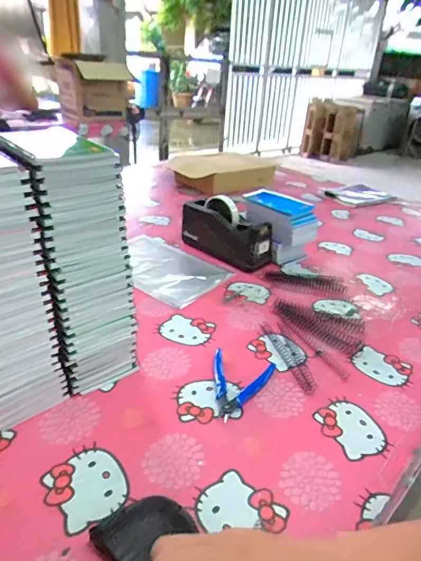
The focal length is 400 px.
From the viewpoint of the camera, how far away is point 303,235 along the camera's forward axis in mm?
815

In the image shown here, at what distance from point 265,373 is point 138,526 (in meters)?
0.268

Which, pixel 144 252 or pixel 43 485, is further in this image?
pixel 144 252

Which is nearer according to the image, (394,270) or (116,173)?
(116,173)

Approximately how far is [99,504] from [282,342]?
0.338 meters

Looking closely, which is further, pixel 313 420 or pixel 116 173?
pixel 313 420

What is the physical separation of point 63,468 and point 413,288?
0.704 m

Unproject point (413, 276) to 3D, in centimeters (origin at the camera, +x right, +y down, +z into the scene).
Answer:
(43.1, -1.0, 85.7)

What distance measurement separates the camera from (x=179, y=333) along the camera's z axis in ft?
2.039

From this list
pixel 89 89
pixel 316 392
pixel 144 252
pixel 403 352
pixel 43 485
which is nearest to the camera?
pixel 43 485

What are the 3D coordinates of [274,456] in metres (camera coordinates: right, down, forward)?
(0.071, 0.194, 0.447)

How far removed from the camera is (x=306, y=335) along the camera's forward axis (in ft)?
2.088

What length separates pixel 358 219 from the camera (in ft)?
3.828

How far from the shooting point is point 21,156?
14.54 inches

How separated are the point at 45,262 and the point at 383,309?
0.583 metres

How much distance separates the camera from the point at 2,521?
0.365m

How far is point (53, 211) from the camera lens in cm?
39.4

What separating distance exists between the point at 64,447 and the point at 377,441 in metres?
0.357

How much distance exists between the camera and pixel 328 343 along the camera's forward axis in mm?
624

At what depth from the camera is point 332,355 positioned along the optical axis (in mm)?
596

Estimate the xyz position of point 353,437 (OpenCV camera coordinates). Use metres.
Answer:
(0.169, 0.186, 0.478)

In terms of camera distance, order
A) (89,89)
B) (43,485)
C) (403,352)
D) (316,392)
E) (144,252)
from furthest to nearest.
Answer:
(89,89) > (144,252) > (403,352) > (316,392) > (43,485)

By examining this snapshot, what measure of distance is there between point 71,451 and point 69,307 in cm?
15.4
